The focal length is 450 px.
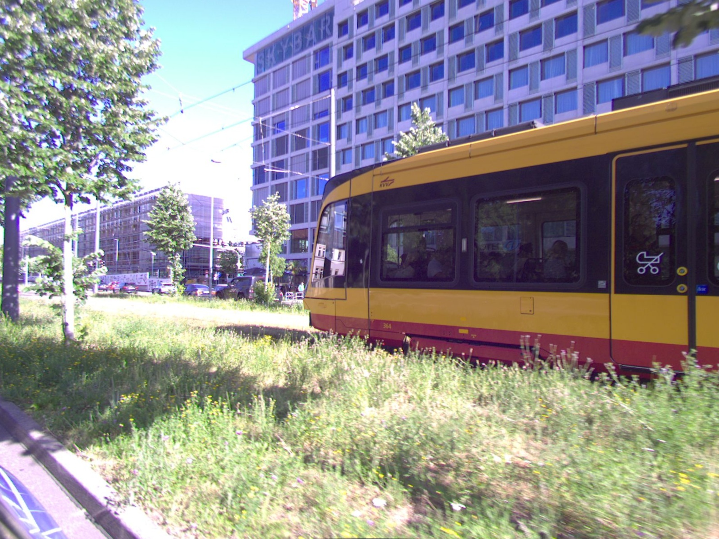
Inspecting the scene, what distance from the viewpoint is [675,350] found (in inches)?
182

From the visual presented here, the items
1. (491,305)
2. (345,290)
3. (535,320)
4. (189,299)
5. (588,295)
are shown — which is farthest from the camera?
(189,299)

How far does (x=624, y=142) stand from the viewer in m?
5.03

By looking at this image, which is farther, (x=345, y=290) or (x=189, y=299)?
(x=189, y=299)

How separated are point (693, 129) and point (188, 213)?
97.5 ft

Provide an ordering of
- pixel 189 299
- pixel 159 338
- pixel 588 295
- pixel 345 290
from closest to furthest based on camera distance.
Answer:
1. pixel 588 295
2. pixel 345 290
3. pixel 159 338
4. pixel 189 299

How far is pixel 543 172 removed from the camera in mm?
5577

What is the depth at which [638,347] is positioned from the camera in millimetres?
4851

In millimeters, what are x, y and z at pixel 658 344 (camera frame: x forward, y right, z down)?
(4720, 3212, 785)

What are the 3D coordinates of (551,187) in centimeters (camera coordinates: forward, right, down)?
(544, 236, -98)

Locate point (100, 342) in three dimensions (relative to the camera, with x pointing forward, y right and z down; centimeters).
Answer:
(923, -523, 144)

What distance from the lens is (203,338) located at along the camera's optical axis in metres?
9.42

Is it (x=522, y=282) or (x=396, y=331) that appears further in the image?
(x=396, y=331)

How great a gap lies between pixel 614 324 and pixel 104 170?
9.35 meters

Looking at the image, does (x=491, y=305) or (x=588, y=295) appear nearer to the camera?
(x=588, y=295)

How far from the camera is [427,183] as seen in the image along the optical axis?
6859mm

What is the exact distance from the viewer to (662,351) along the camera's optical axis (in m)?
4.68

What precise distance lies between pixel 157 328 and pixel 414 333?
22.0ft

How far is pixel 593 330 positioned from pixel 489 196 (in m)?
2.18

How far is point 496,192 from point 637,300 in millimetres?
2113

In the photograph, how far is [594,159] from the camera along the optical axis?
17.0ft

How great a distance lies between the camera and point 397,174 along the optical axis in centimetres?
719

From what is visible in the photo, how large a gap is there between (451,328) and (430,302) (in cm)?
50
